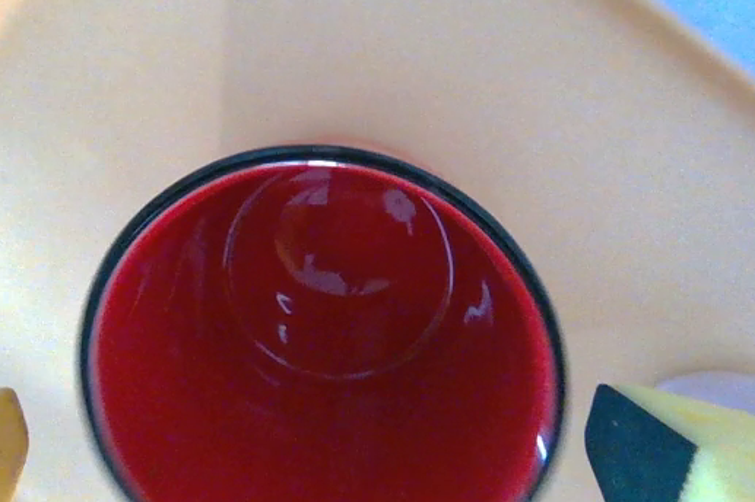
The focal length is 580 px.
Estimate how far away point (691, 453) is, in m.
0.069
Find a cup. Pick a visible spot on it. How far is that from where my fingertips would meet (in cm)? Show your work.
Where the fingertips would meet: at (306, 416), depth ≈ 9.3 cm
Cup: at (326, 352), depth ≈ 18.2 cm
Forward = object depth - fingertip depth = 18.2 - 9.3 = 8.9 cm
Right of the fingertips ≈ 0.8 cm
Down from the fingertips ≈ 1.3 cm
Straight-line distance = √(forward² + right² + down²) = √(8.9² + 0.8² + 1.3²) = 9.0 cm
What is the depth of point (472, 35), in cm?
16.6
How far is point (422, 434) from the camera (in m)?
0.139
